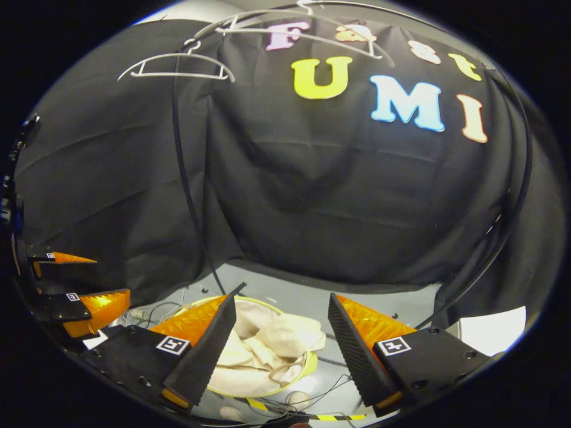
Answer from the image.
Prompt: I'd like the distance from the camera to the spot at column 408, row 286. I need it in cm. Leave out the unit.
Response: 91

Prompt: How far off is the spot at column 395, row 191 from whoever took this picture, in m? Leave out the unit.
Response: 0.75

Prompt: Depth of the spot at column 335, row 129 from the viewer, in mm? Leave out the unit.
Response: 747

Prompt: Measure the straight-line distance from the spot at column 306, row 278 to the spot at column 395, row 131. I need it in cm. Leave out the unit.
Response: 100

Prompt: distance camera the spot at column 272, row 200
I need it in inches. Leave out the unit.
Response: 36

